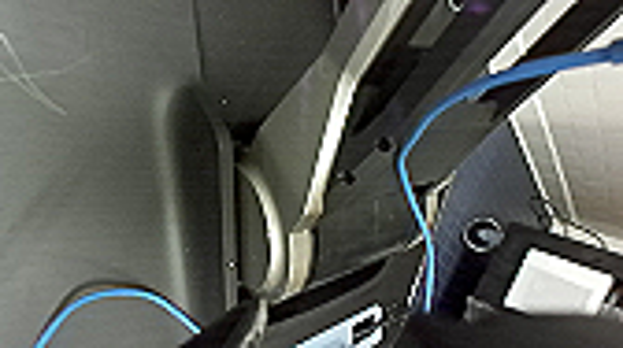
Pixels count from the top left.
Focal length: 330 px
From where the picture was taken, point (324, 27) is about 37.7 cm away.
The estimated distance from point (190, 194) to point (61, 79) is 11.3 cm.
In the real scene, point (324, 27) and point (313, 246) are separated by 26.4 cm, point to point.
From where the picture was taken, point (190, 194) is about 26.0 cm away.
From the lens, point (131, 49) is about 23.9 cm away.
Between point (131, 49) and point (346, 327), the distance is 35.9 cm.
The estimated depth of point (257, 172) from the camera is 24.1 cm.
